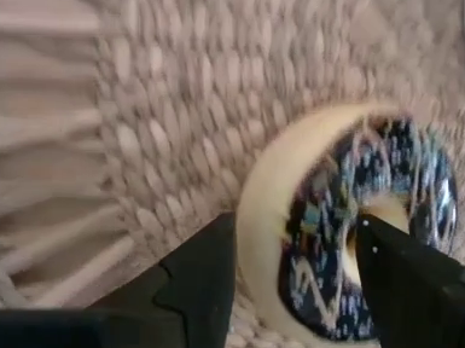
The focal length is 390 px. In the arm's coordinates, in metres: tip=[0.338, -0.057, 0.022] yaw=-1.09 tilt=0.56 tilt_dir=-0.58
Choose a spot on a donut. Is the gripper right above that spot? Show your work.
Donut: pixel (353, 162)
Going straight down, the gripper lands at: (291, 238)
Offset right in the image ≈ 0.018 m
Offset up in the image ≈ 0.021 m
Image right, in the arm's axes = (cos(yaw), sin(yaw)) = (cos(-1.09), sin(-1.09)) = (0.462, -0.887)
Image up, in the arm's axes = (-sin(yaw), cos(yaw)) = (0.887, 0.462)
Move = offset right × image right + offset up × image up = 0.018 × (0.462, -0.887) + 0.021 × (0.887, 0.462) = (0.027, -0.006) m
Goal = tip + move = (0.338, -0.057) + (0.027, -0.006) = (0.365, -0.063) m
Distance to move = √(0.027² + (-0.006)²) = 0.028 m
Lined up (within 0.02 m)? 0.028 ≥ 0.02, so no
